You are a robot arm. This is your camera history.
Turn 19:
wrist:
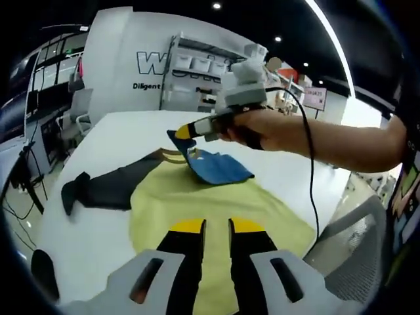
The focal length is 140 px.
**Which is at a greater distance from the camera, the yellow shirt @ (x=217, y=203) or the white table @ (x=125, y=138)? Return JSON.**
{"estimate": "white table"}

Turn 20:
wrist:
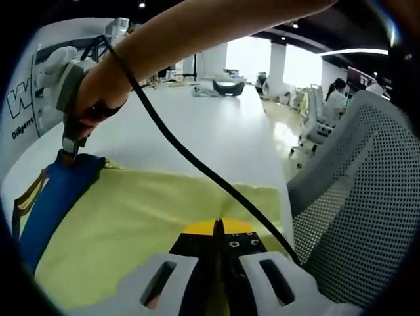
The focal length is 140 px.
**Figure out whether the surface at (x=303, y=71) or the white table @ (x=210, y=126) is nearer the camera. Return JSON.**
{"estimate": "white table @ (x=210, y=126)"}

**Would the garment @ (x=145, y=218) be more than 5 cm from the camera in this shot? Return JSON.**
{"estimate": true}

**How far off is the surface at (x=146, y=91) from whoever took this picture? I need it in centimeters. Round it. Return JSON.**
{"estimate_cm": 89}

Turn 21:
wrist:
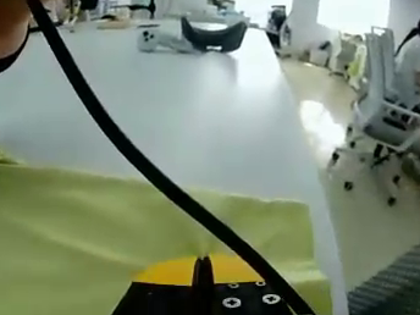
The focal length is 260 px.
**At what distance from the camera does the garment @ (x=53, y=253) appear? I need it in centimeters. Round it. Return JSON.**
{"estimate_cm": 11}

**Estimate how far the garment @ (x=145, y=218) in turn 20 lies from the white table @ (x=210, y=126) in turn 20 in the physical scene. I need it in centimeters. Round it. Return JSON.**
{"estimate_cm": 24}

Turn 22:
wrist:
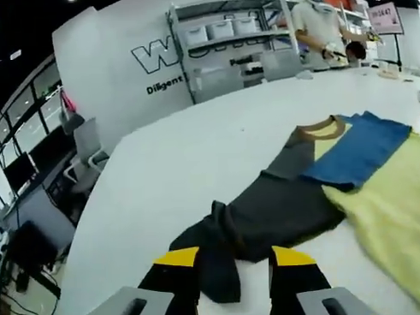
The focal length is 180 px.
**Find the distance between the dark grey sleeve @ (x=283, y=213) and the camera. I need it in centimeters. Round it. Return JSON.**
{"estimate_cm": 20}

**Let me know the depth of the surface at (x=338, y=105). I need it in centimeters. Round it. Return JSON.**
{"estimate_cm": 44}

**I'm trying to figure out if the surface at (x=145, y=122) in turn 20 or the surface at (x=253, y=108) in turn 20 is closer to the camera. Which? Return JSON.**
{"estimate": "surface at (x=145, y=122) in turn 20"}

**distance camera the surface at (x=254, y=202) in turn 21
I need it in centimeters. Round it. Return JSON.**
{"estimate_cm": 16}

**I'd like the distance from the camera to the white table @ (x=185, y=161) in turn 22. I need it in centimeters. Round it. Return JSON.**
{"estimate_cm": 41}

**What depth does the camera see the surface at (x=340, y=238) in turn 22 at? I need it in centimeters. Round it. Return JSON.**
{"estimate_cm": 14}

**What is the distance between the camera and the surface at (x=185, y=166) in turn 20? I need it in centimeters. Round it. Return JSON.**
{"estimate_cm": 19}

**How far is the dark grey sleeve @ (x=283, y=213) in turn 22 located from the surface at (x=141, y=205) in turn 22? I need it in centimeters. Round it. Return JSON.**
{"estimate_cm": 25}

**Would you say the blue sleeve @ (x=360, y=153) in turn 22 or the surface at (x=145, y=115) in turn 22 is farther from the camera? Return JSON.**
{"estimate": "surface at (x=145, y=115) in turn 22"}

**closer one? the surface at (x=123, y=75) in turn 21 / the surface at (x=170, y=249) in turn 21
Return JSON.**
{"estimate": "surface at (x=170, y=249) in turn 21"}

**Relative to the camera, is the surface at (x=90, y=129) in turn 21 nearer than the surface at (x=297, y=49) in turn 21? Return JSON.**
{"estimate": true}

